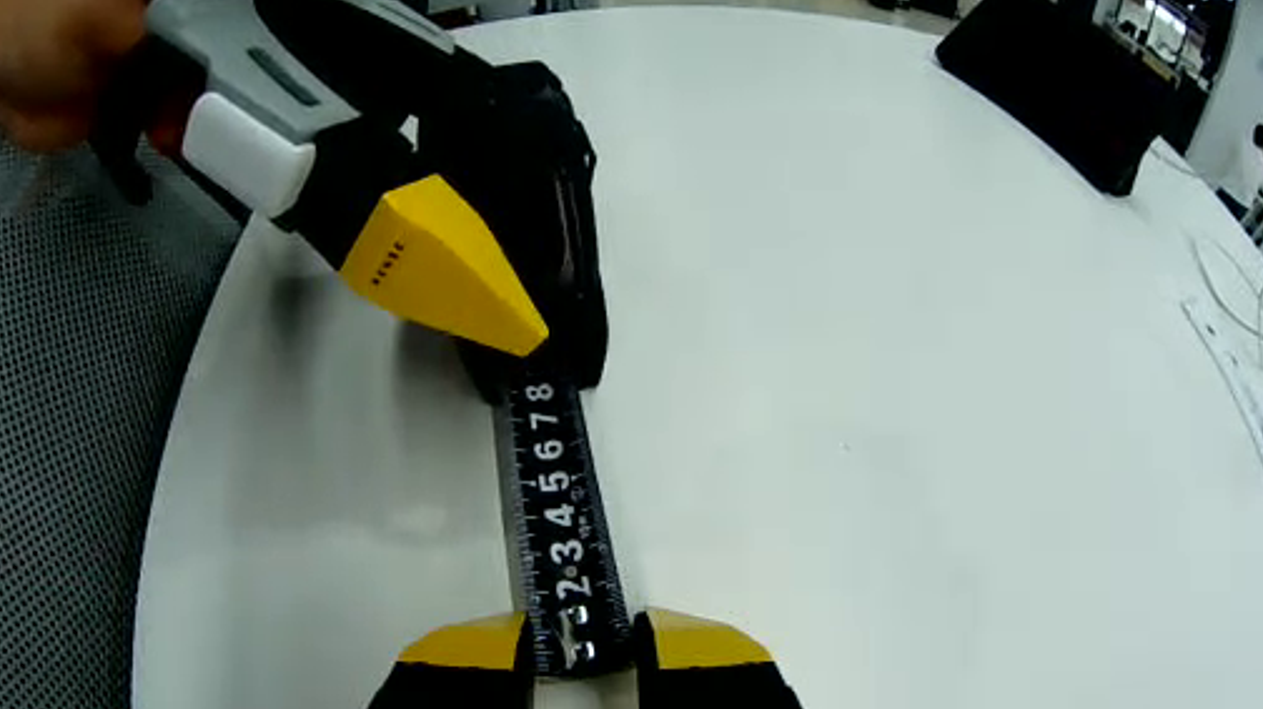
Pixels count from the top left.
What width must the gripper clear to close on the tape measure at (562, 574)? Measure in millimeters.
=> 24
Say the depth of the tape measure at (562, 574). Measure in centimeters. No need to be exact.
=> 12
